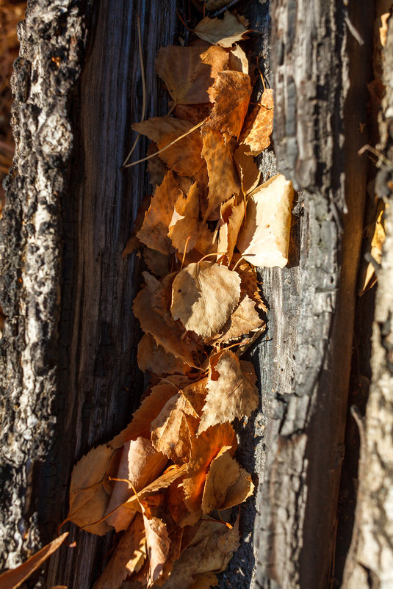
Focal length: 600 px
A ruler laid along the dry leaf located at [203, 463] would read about 65 mm.
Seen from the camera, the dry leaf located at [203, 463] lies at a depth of 369 mm.
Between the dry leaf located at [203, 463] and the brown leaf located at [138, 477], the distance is 40 mm.
